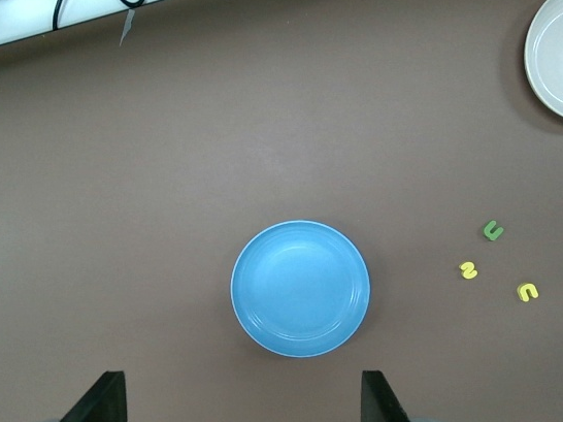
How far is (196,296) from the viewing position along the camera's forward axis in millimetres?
591

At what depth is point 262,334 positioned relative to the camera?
578mm

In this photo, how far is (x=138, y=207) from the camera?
0.591 metres

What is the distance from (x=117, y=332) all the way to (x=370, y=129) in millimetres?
486

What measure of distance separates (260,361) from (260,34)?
0.483 metres

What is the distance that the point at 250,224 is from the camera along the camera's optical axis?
59.1cm

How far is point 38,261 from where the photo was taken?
59.3 cm

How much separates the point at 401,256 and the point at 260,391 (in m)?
0.293

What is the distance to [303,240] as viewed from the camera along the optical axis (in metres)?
0.582

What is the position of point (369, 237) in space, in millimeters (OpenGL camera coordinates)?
(129, -40, -589)

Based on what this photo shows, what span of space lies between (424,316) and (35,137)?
0.639 metres

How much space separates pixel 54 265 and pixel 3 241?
8.7cm

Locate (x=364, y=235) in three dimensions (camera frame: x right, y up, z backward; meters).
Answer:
(0.121, -0.037, -0.589)

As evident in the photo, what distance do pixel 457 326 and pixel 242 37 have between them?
1.734ft

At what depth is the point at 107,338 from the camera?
1.944 feet

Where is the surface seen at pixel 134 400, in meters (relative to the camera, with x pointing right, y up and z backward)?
(-0.226, -0.292, -0.593)

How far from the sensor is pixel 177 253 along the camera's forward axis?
591 mm

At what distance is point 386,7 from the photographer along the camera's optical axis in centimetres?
58.8
